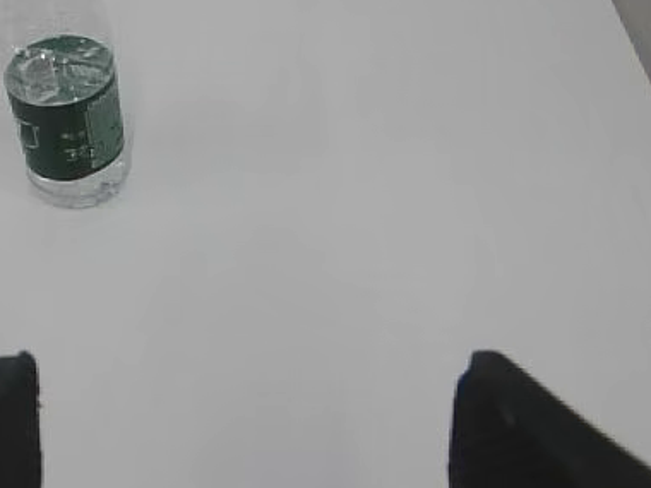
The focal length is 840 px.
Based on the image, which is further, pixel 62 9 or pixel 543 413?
pixel 62 9

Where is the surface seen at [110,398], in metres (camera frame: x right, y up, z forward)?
(-0.100, -0.072, 0.387)

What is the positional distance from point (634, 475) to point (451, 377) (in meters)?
0.331

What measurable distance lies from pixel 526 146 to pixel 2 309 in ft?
1.072

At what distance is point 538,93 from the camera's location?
0.575 m

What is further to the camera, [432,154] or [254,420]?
[432,154]

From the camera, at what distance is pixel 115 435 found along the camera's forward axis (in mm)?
375

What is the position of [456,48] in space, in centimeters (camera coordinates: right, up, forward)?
(9.2, 13.8, 60.0)

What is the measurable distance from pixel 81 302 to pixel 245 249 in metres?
0.092

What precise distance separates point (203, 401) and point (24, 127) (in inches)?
6.62

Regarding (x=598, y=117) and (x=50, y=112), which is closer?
(x=50, y=112)

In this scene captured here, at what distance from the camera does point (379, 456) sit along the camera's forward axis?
385 millimetres

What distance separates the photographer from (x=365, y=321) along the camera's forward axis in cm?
43.3

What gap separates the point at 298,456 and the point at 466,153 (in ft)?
0.762

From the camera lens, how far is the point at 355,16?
24.19 inches

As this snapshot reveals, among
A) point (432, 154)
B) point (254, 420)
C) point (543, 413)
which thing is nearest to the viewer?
point (543, 413)

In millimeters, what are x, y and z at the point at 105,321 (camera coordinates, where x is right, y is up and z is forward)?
(-110, -39, 414)

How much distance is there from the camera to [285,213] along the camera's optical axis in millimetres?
477

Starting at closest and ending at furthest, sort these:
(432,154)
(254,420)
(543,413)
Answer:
(543,413), (254,420), (432,154)

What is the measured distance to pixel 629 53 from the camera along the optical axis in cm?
61.6

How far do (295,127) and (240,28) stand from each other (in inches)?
4.41

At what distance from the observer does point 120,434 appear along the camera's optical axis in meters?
0.376

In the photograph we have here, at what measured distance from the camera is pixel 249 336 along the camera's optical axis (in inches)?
16.47
